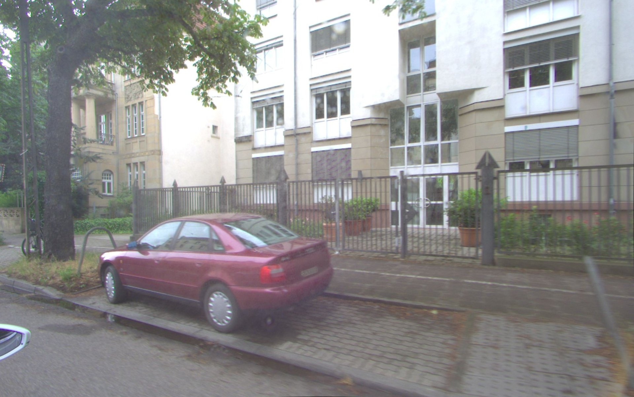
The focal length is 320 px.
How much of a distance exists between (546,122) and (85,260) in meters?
14.4

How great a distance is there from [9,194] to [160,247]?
25849 millimetres

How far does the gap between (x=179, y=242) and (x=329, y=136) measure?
11899 millimetres

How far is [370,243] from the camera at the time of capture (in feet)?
33.4

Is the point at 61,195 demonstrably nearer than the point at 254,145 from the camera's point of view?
Yes

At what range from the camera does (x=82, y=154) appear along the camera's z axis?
21076 mm

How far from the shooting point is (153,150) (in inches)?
875

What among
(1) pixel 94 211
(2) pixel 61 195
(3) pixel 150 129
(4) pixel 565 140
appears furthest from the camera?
(3) pixel 150 129

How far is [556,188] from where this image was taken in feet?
36.5

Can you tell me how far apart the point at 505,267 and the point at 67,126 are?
10.6m

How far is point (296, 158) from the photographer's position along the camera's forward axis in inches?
638

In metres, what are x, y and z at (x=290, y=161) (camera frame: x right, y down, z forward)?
(-1.40, -2.12, 16.54)

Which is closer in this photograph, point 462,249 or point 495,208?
point 495,208

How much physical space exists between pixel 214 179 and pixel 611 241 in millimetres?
24777

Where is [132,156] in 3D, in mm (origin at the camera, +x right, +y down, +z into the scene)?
(-13320, -3343, 23399)

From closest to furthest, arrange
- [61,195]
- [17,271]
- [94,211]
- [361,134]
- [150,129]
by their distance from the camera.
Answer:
[17,271] < [61,195] < [361,134] < [94,211] < [150,129]

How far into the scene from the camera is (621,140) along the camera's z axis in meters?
10.3

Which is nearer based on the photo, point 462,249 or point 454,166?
point 462,249

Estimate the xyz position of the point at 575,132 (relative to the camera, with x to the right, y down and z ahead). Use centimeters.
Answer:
(864, -231, 1086)

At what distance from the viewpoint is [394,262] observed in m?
7.47

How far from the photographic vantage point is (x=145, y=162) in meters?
22.9

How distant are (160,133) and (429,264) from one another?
2100cm

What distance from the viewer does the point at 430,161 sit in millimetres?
16128
